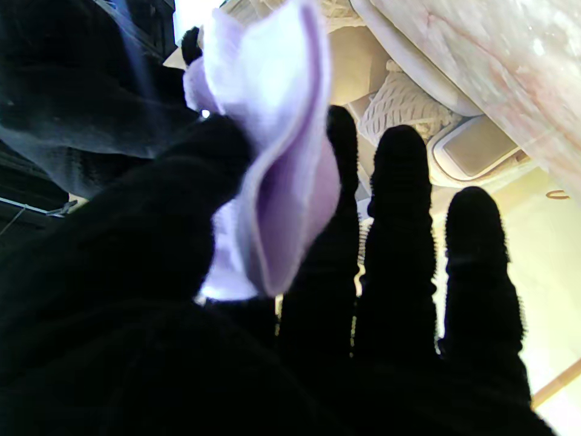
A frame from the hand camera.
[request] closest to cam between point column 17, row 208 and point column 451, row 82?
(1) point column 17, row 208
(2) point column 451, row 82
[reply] 2
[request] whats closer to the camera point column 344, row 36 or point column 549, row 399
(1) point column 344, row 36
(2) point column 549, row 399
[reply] 2
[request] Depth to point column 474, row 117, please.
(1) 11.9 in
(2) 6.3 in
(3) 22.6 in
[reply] 3
